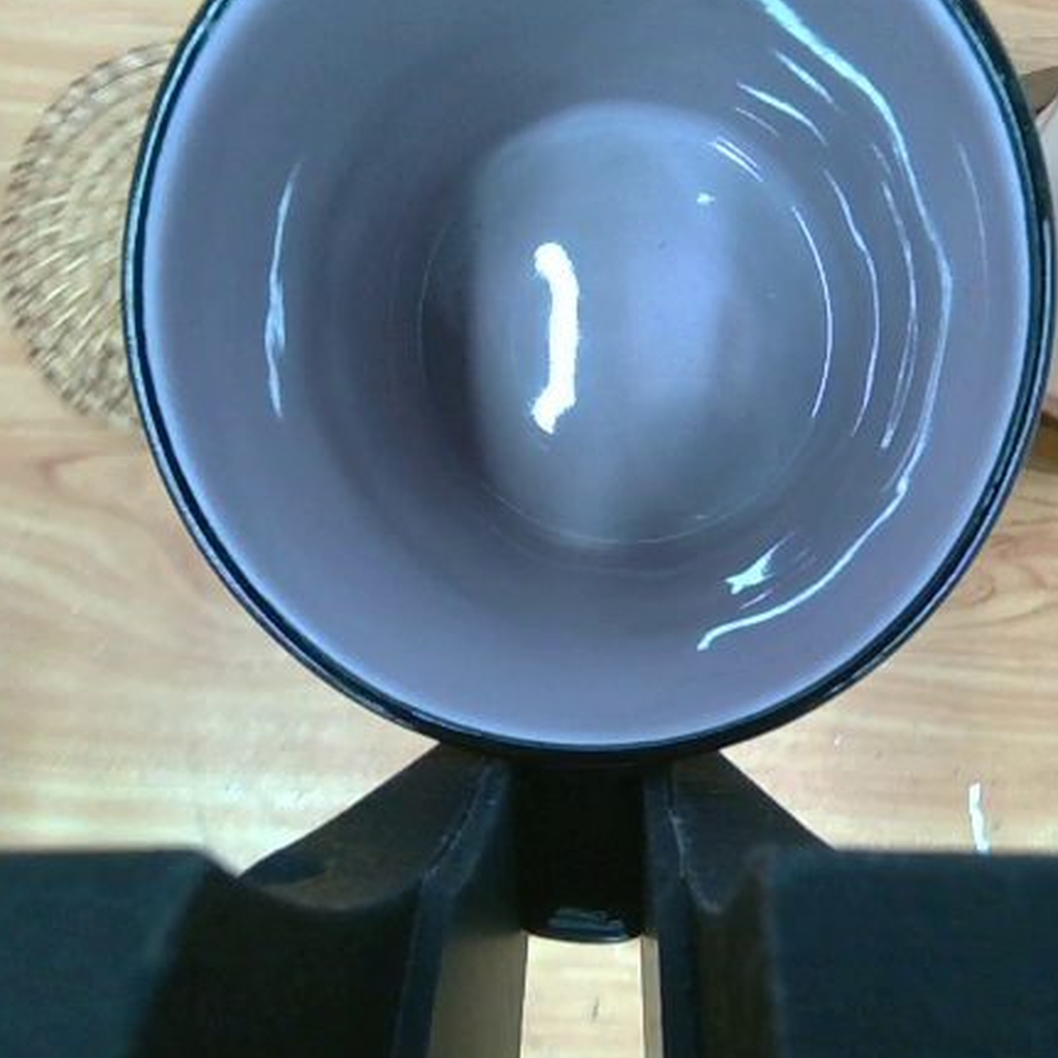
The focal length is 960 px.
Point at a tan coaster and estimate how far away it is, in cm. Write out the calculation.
Pixel: (62, 229)
Edge pixels: (62, 396), (94, 69)
Span in pixels = sqrt((94 - 62)^2 + (396 - 69)^2) = 329 px
Actual span ≈ 8.5 cm
Depth = focal length * actual span / span in pixels = 960 * 8.5 / 329 = 24.8 cm
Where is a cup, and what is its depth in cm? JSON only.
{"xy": [585, 335], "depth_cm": 12.4}
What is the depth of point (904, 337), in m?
0.109
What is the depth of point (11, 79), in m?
0.245
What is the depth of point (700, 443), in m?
0.124
